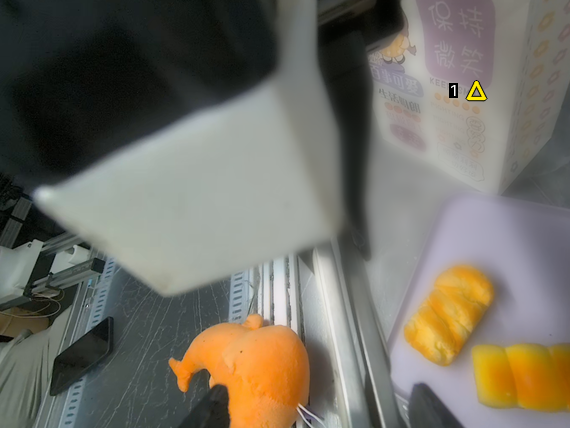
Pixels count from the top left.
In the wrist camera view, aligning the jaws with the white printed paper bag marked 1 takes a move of 157 mm to the right and 79 mm up.
